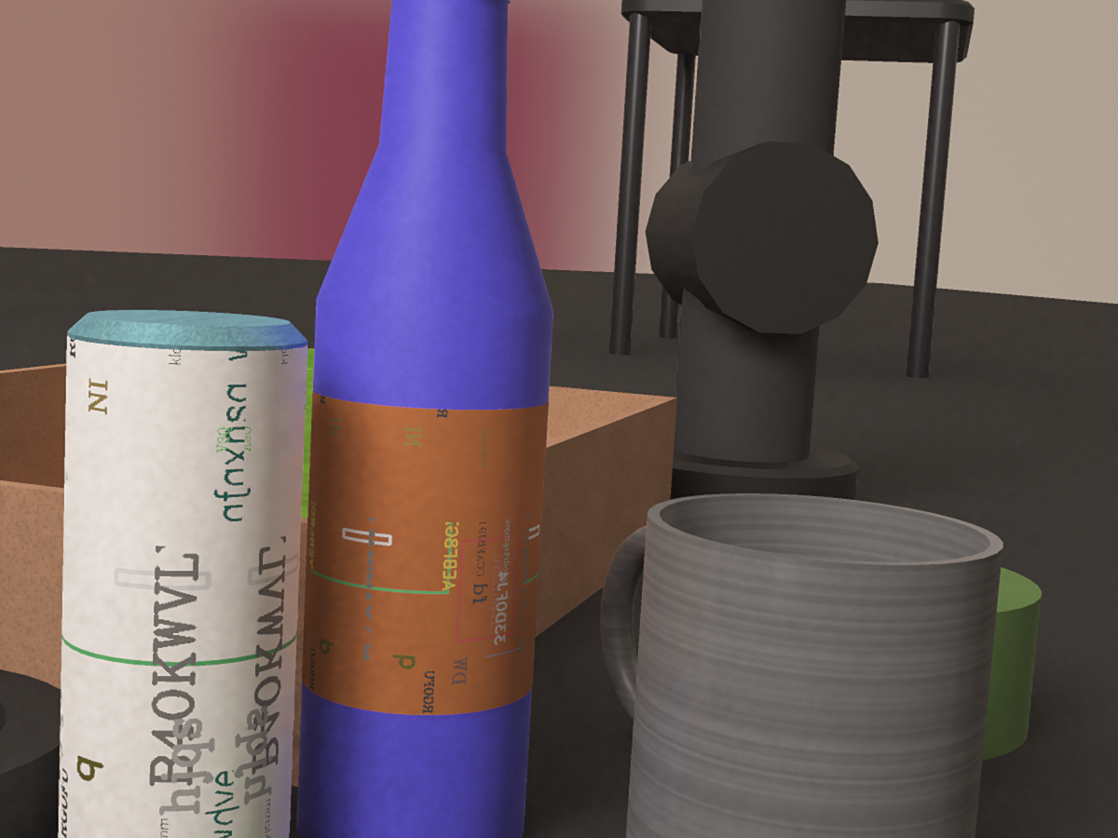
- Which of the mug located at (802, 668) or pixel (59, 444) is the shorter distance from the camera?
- The mug located at (802, 668).
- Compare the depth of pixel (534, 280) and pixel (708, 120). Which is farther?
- Pixel (708, 120).
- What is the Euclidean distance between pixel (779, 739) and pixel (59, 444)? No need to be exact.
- 21 inches.
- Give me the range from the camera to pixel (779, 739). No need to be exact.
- 14 inches.
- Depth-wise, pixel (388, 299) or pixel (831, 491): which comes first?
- Pixel (388, 299).
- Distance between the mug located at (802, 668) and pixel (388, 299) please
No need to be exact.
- 5 inches.
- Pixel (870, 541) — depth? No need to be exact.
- 17 inches.
